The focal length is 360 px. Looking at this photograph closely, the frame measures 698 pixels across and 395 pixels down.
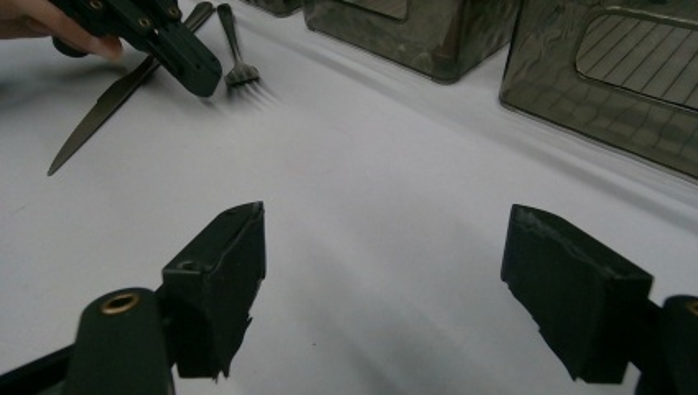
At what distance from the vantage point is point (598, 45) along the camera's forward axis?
15.6 cm

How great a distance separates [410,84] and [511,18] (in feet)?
0.264

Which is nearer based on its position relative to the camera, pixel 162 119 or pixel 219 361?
pixel 219 361

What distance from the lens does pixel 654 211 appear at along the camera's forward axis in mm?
150

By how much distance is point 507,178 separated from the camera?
17.1cm

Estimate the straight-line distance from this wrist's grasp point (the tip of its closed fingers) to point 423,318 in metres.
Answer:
0.046

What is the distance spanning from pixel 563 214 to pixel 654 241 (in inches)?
1.28

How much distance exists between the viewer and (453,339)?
124 mm

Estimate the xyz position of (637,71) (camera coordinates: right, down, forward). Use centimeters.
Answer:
(12.4, -5.4, 15.2)

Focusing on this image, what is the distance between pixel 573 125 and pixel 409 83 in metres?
0.098

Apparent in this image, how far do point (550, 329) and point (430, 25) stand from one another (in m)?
0.183

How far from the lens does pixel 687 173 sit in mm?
159

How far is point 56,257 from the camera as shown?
16.7 cm

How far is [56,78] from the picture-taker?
288 millimetres

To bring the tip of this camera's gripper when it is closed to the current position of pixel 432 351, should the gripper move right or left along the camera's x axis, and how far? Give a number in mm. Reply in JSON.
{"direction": "right", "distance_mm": 20}

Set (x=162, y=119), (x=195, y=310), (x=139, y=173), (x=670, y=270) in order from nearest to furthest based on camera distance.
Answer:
1. (x=195, y=310)
2. (x=670, y=270)
3. (x=139, y=173)
4. (x=162, y=119)

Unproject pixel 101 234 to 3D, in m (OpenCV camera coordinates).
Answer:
(-0.121, 0.018, 0.174)

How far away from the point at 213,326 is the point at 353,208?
0.355 ft

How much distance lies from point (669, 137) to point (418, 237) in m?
0.119

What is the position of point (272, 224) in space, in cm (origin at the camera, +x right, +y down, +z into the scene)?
(-3.6, 1.3, 16.7)

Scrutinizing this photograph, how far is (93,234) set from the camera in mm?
175

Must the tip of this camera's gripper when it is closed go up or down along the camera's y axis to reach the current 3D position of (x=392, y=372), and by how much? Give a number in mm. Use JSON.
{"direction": "down", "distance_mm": 52}

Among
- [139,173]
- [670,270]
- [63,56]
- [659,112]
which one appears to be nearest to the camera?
[670,270]

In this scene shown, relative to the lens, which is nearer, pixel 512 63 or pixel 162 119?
pixel 512 63

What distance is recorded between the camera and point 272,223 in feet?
0.551

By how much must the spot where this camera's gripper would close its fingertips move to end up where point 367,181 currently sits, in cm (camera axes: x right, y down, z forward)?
(0.1, -1.4, 6.6)

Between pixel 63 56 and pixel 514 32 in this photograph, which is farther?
pixel 63 56
